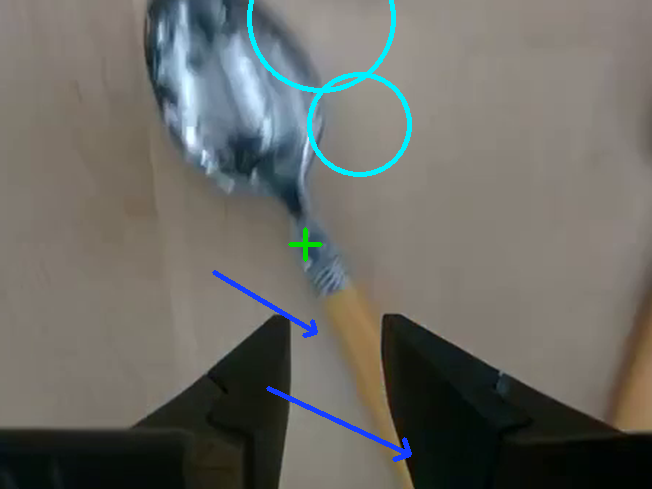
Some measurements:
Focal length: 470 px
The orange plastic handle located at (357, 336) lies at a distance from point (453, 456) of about 9 cm.
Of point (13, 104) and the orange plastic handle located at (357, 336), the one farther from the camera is the orange plastic handle located at (357, 336).
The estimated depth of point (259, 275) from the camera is 15 cm.
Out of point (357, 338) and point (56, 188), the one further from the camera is point (357, 338).
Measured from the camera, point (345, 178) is 15 cm away.
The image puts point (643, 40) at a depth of 15 cm.
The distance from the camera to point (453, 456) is 7 cm.
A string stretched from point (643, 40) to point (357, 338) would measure 13 cm.
